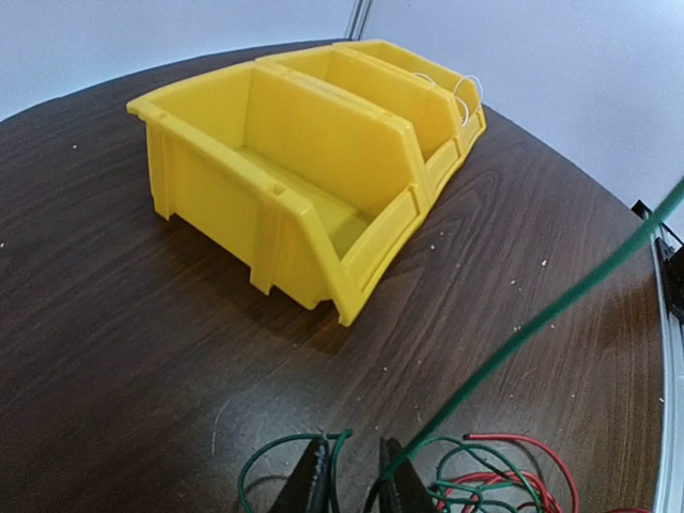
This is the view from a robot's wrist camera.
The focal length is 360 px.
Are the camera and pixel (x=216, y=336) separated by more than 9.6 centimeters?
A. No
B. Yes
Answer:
B. Yes
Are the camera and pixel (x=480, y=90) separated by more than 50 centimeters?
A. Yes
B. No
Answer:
A. Yes
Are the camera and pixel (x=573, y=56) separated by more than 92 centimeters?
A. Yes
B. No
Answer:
B. No
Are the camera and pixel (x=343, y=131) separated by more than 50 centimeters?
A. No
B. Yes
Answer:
A. No
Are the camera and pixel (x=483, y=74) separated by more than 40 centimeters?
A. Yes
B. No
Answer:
A. Yes
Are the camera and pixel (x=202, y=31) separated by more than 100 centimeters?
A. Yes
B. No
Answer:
B. No
